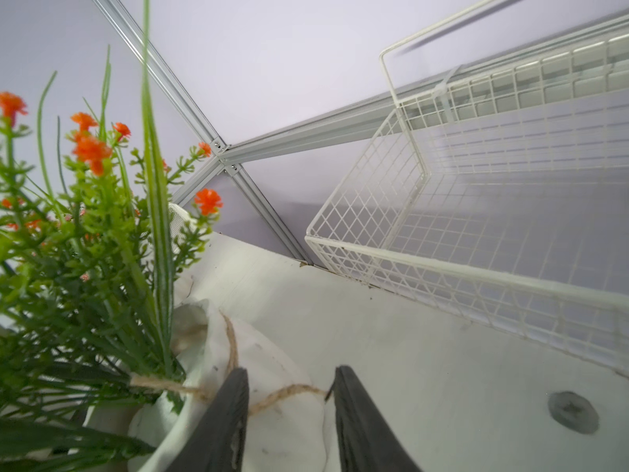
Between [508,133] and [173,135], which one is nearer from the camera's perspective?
[508,133]

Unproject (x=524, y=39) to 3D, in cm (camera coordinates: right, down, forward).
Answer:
(13.9, -12.4, 19.1)

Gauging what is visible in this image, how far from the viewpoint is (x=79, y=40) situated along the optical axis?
44.6 centimetres

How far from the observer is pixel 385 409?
0.134 m

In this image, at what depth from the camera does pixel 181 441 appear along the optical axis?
0.259 ft

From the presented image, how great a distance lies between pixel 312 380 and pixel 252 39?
36.9 cm

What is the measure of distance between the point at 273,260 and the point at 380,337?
144 millimetres

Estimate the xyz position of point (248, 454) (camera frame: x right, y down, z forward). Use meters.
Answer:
(-0.026, 0.078, 0.101)

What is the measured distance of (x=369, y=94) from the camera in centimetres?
29.0

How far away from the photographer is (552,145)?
22.5 centimetres

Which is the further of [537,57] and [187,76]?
[187,76]

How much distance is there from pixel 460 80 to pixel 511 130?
5.9cm

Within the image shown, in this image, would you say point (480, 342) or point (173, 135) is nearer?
point (480, 342)

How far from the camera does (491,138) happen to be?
0.243 metres

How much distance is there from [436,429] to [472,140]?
0.224m

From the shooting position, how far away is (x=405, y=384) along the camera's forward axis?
13.7cm

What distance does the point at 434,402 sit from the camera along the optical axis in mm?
126
